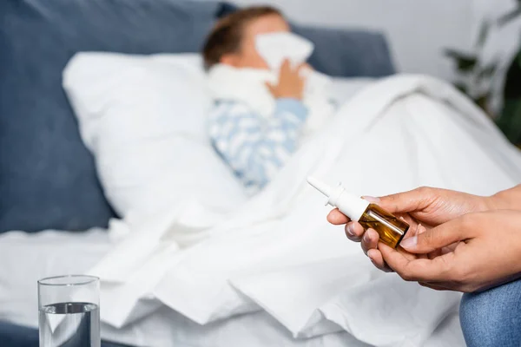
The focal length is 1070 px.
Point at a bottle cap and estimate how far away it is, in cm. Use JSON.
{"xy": [341, 199], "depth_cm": 106.4}
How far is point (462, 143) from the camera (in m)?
1.503
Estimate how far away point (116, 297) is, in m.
1.302
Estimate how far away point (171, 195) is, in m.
1.551
